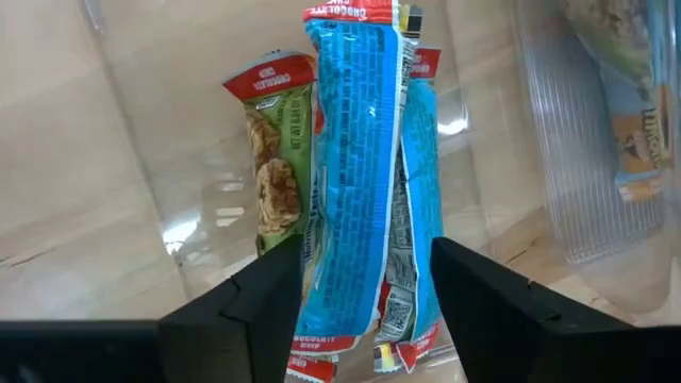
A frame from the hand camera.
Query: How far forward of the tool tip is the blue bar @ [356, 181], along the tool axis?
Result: ~1.2 cm
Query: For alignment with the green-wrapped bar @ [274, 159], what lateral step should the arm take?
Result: 3.7 cm left
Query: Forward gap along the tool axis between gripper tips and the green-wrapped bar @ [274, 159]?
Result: ~3.1 cm
